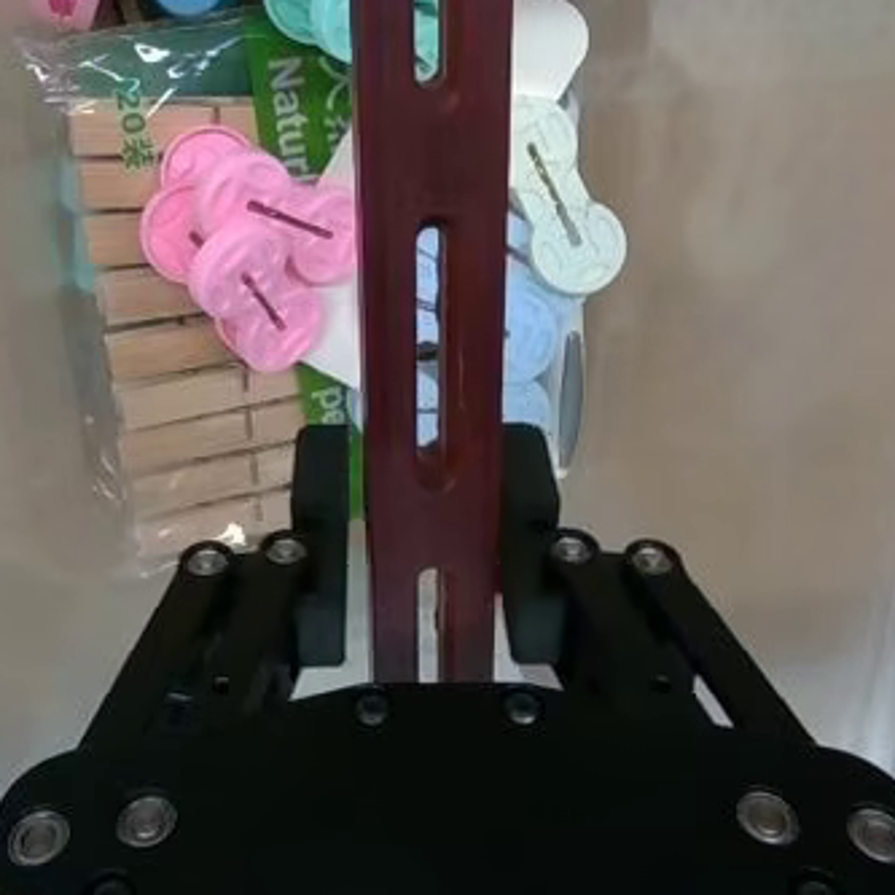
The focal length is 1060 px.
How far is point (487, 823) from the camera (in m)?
0.108
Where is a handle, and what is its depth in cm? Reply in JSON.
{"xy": [431, 108], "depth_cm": 14.2}
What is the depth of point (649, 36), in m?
0.301
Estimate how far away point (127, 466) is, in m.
0.295
